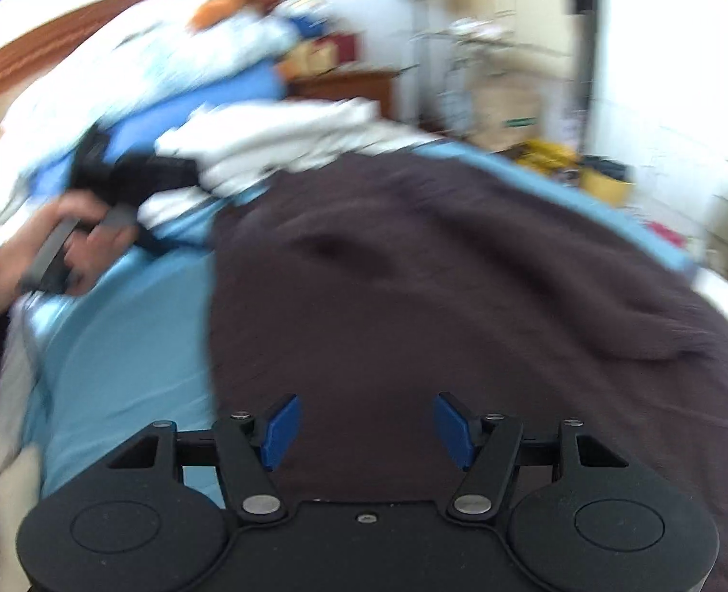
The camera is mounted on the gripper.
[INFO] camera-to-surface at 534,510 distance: 2.0 inches
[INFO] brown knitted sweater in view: yes
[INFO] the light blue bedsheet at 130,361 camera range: 9.7 inches
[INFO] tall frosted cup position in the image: not in frame
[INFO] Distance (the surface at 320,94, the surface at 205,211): 35.9 inches
